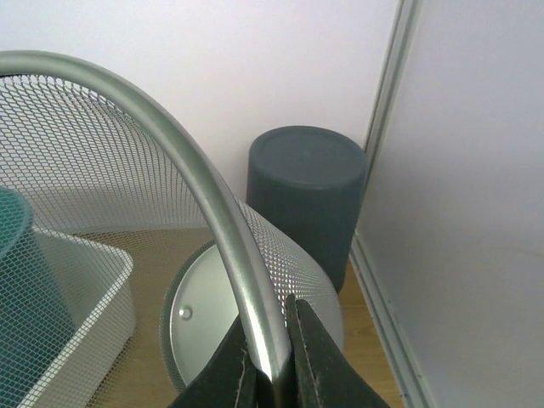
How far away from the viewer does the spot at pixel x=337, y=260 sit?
58.0 centimetres
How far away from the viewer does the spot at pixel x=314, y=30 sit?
56.9 centimetres
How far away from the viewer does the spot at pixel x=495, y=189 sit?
40.8 centimetres
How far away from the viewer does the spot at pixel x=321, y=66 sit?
61.0 centimetres
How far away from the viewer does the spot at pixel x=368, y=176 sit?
76.6 centimetres
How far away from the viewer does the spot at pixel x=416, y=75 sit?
56.4 centimetres
